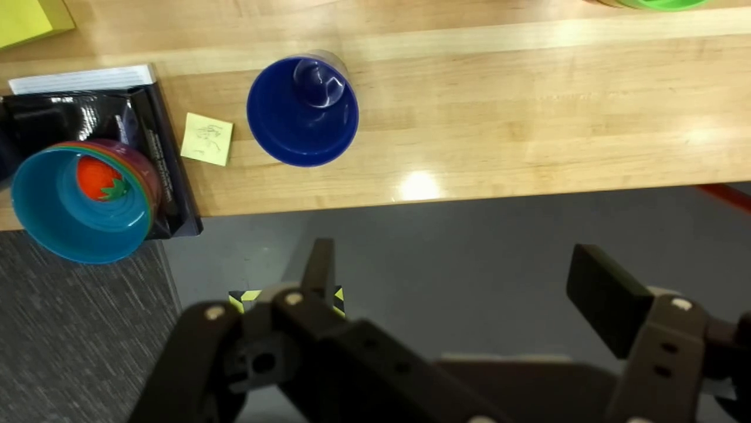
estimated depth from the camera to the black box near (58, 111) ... 431 mm
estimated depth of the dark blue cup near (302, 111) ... 455 mm
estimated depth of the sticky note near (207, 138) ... 493 mm
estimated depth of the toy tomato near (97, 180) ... 394 mm
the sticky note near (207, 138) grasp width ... 52 mm
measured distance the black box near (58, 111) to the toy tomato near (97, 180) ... 102 mm
